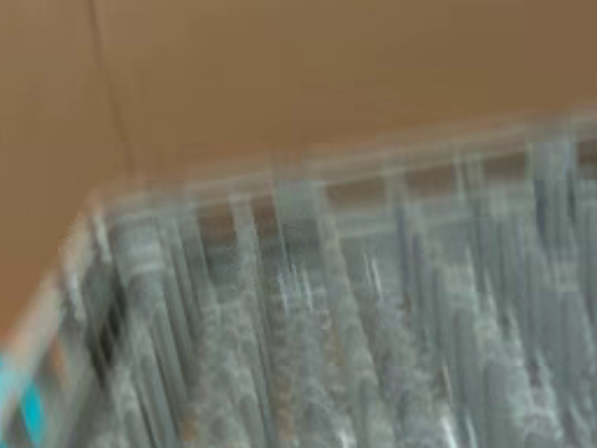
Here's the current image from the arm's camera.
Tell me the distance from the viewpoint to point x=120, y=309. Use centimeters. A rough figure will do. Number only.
54
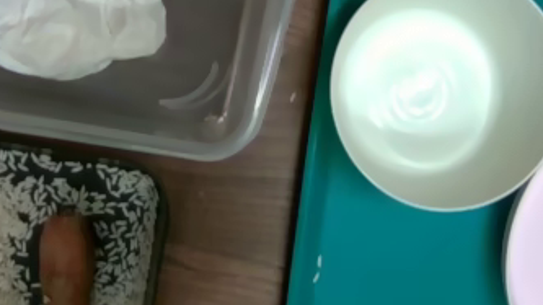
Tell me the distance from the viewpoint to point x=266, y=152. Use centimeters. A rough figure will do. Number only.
30
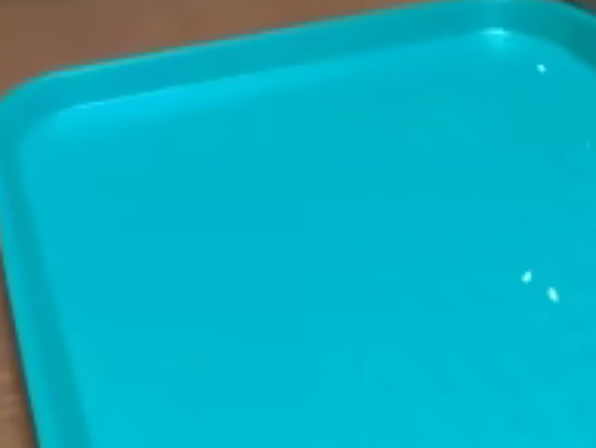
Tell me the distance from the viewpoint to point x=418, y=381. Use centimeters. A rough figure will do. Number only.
34
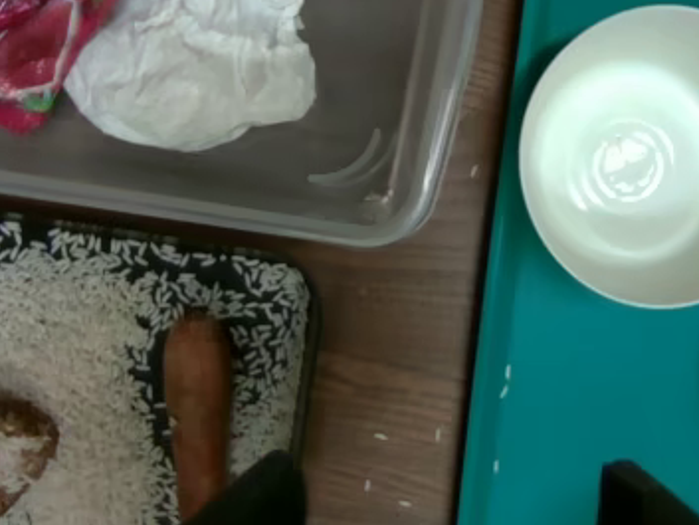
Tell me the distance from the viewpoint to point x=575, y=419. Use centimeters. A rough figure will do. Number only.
30
